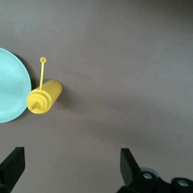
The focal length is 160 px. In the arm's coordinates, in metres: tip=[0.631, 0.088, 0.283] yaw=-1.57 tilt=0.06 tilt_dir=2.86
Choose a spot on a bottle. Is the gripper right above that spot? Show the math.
Bottle: at (45, 96)
Going straight down, the gripper lands at: (81, 96)
Error right in the picture ≈ -0.062 m
Error up in the picture ≈ 0.029 m
Picture right, in the arm's axes = (cos(yaw), sin(yaw)) = (cos(-1.57), sin(-1.57)) = (0.001, -1.000)
Picture up, in the arm's axes = (-sin(yaw), cos(yaw)) = (1.000, 0.001)
Move = error right × picture right + error up × picture up = -0.062 × (0.001, -1.000) + 0.029 × (1.000, 0.001) = (0.029, 0.062) m
Target = tip + move = (0.631, 0.088) + (0.029, 0.062) = (0.660, 0.150) m
Distance to move = √(0.029² + 0.062²) = 0.068 m
Lined up (within 0.02 m)? 0.068 ≥ 0.02, so no
